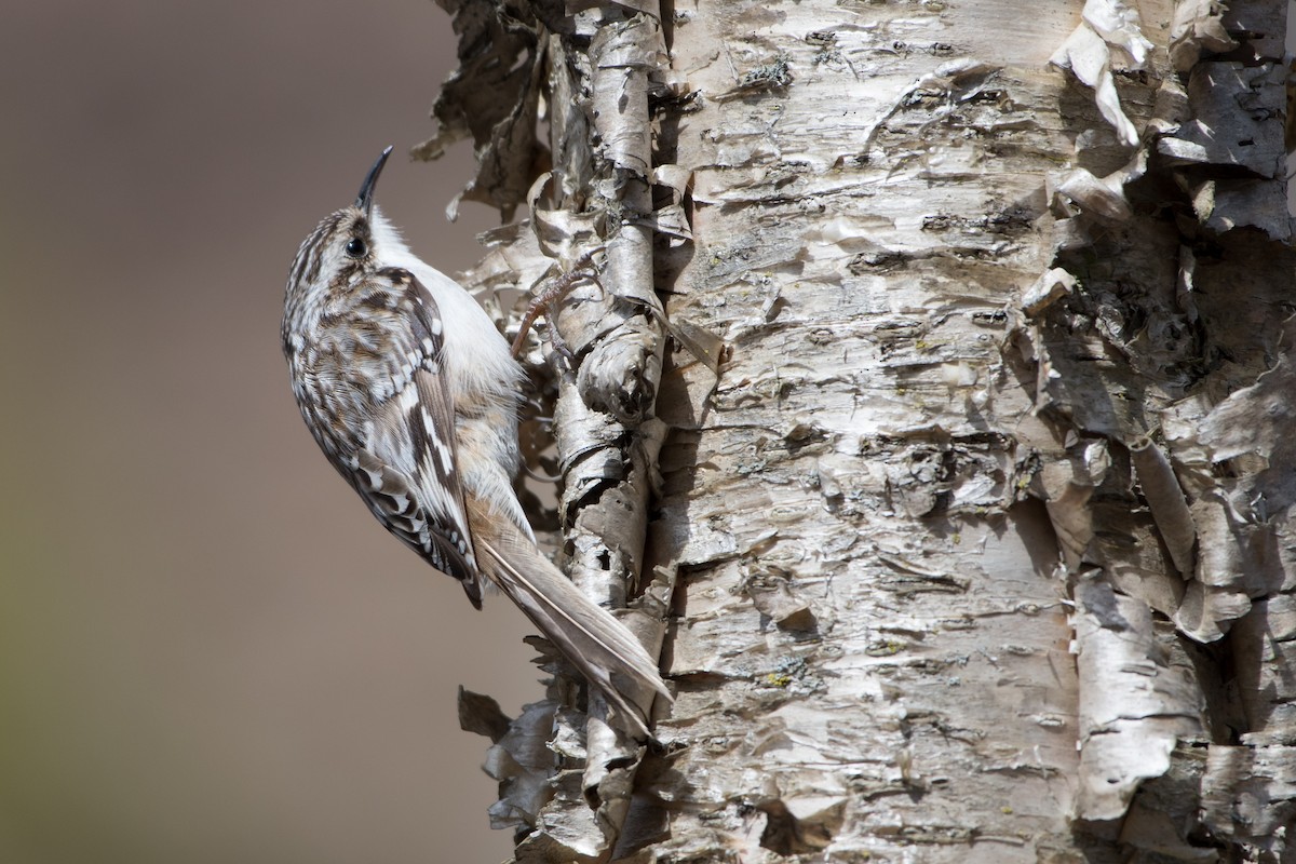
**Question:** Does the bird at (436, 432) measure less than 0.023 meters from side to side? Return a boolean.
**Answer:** false

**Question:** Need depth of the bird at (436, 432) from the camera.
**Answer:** about 0.33 meters

